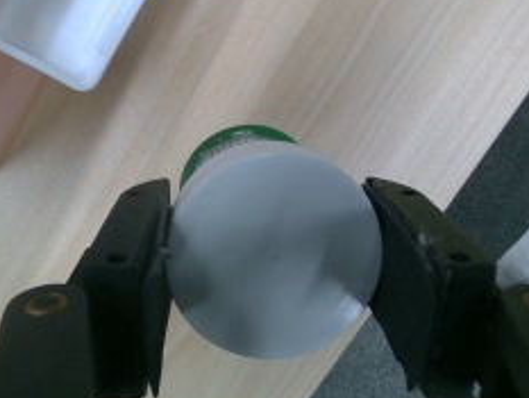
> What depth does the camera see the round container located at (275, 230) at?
Estimated at 89 millimetres.
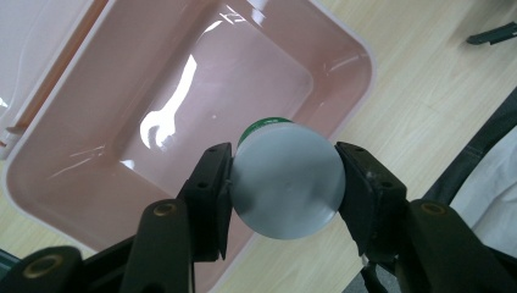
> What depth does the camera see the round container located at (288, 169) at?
Estimated at 90 millimetres.
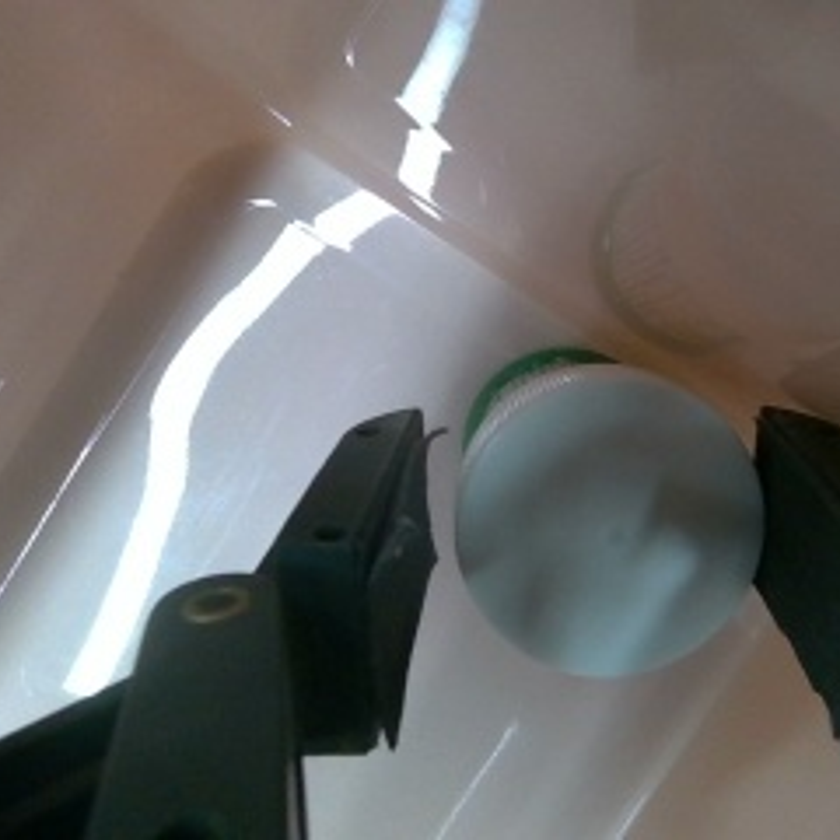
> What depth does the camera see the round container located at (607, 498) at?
Estimated at 90 millimetres.
